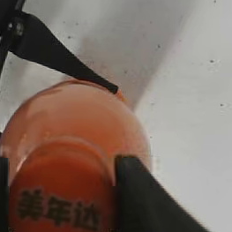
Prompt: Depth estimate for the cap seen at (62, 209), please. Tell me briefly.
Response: 11.3cm.

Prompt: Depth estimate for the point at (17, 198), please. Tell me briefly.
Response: 11.3cm.

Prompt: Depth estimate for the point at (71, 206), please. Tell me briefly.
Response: 11.3cm.

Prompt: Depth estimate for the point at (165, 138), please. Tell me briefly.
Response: 35.0cm.

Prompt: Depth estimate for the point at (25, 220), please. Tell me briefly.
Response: 11.3cm.

